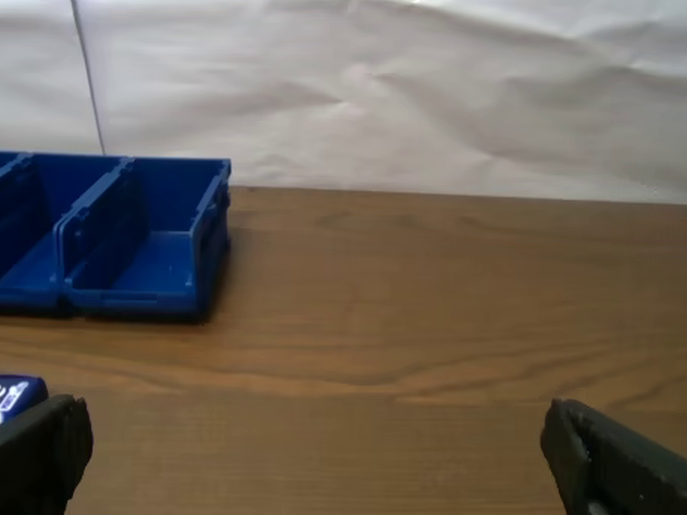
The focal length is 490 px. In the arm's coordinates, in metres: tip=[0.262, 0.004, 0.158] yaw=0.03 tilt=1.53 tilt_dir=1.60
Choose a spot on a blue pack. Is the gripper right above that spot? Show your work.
Blue pack: pixel (3, 394)
Where the gripper would land: below the image
Error right in the image ≈ -0.181 m
Error up in the image ≈ 0.125 m
Image right, in the arm's axes = (cos(yaw), sin(yaw)) = (cos(0.03), sin(0.03)) = (1.000, 0.030)
Image up, in the arm's axes = (-sin(yaw), cos(yaw)) = (-0.030, 1.000)
Move = error right × image right + error up × image up = -0.181 × (1.000, 0.030) + 0.125 × (-0.030, 1.000) = (-0.185, 0.120) m
Target = tip + move = (0.262, 0.004) + (-0.185, 0.120) = (0.077, 0.124) m
Distance to move = √((-0.185)² + 0.120²) = 0.221 m
Lined up (within 0.02 m)? 0.221 ≥ 0.02, so no
